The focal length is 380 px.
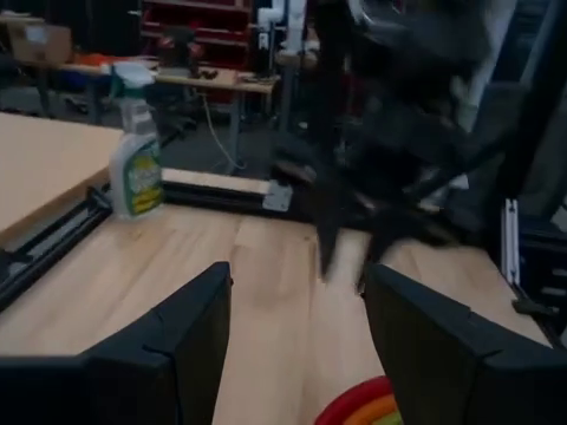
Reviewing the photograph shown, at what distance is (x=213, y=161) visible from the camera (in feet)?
11.143

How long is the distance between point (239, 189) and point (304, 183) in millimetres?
568

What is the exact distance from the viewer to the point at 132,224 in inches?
28.05

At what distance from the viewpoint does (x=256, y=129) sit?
163.23 inches

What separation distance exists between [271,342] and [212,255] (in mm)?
216

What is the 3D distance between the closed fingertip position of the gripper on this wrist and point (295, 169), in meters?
0.208

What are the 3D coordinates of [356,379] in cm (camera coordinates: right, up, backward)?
(8.6, -19.8, -45.2)

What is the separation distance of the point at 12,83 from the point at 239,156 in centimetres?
213.9

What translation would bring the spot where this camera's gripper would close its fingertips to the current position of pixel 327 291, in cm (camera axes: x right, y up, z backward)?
(6.2, -10.2, -48.8)

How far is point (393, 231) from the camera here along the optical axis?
0.317m

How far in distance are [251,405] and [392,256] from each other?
1.326 feet

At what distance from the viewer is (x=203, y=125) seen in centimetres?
405.0

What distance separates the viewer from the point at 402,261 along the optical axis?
27.53 inches

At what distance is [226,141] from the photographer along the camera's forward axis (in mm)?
3838

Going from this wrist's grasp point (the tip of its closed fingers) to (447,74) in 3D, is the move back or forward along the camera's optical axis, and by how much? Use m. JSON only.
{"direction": "forward", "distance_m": 0.173}

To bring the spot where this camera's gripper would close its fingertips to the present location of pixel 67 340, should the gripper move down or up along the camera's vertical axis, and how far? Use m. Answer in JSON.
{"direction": "down", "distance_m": 0.136}

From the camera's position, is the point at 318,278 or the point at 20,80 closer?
the point at 318,278

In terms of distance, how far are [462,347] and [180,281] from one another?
55.4 cm

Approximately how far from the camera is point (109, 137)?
101.3 cm

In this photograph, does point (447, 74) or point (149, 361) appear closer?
point (149, 361)

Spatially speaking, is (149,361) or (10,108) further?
(10,108)

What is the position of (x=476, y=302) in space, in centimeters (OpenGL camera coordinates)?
(30.6, -14.4, -61.1)

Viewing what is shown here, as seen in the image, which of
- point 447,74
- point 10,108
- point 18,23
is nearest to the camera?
point 447,74

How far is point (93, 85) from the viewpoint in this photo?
320.6 cm

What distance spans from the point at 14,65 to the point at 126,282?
3681 mm

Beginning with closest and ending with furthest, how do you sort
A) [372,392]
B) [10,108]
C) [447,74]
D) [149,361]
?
[149,361] < [447,74] < [372,392] < [10,108]

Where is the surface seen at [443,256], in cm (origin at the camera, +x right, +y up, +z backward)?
(30.2, -8.4, -72.9)
